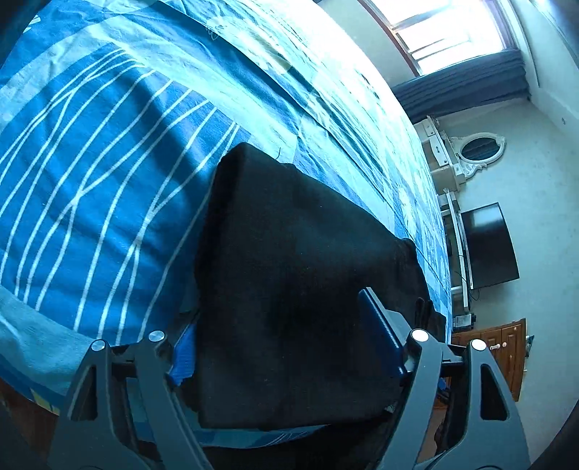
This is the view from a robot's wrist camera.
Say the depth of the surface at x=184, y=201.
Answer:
It's about 10.9 centimetres away.
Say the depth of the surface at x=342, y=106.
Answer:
It's about 32.2 centimetres away.
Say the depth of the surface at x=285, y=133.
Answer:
It's about 18.7 centimetres away.
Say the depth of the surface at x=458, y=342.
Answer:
It's about 124.0 centimetres away.
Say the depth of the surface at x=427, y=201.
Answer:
It's about 74.5 centimetres away.
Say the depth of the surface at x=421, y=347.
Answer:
It's about 6.1 centimetres away.
